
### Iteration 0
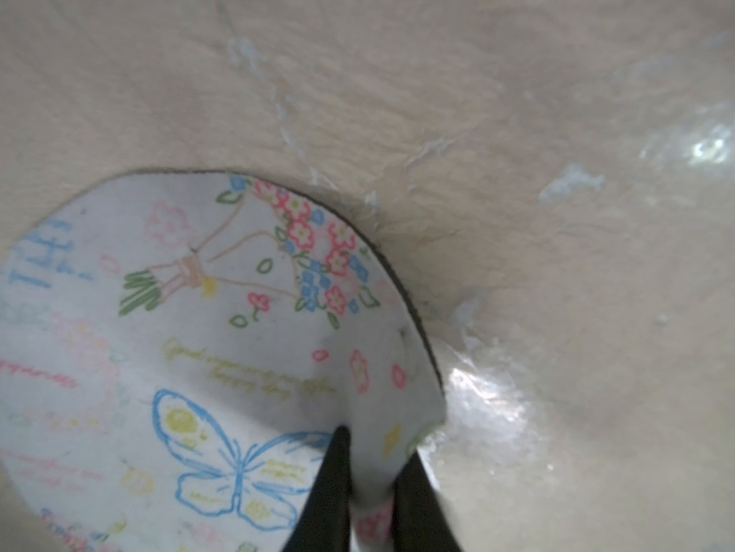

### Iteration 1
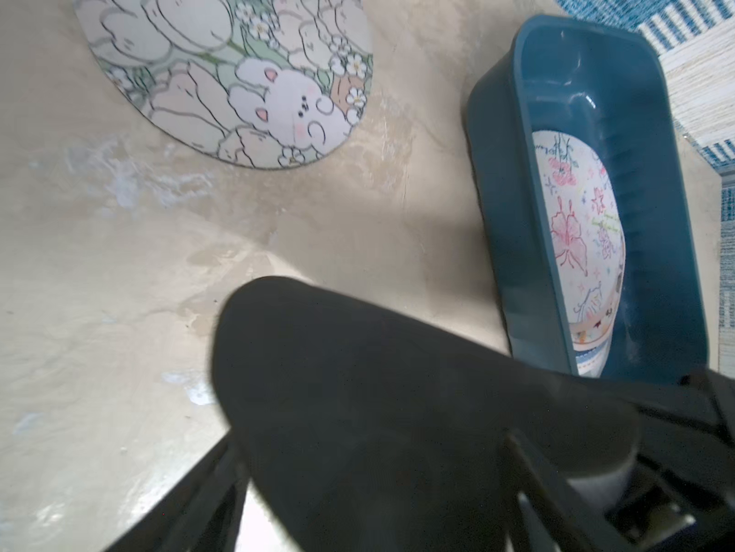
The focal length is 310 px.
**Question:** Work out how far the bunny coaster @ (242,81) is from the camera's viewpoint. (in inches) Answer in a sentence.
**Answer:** I'd say 7.6 in.

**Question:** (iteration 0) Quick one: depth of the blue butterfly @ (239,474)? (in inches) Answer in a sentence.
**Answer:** It's about 4.0 in away.

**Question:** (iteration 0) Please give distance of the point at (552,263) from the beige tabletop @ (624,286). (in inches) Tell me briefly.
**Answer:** Around 0.7 in, point to point.

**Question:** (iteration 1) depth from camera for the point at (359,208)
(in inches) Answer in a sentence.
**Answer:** I'd estimate 8.8 in.

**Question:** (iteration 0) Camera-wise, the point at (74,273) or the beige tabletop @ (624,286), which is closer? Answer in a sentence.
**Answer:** The beige tabletop @ (624,286) is closer to the camera.

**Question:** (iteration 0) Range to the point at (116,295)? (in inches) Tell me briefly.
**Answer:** Roughly 3.5 in from the viewpoint.

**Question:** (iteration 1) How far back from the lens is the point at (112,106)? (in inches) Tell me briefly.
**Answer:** Around 6.6 in.

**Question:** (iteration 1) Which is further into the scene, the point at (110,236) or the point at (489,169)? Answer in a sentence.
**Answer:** I'd go with the point at (489,169).

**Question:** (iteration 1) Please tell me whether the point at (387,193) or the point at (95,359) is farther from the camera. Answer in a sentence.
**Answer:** The point at (387,193) is further away.

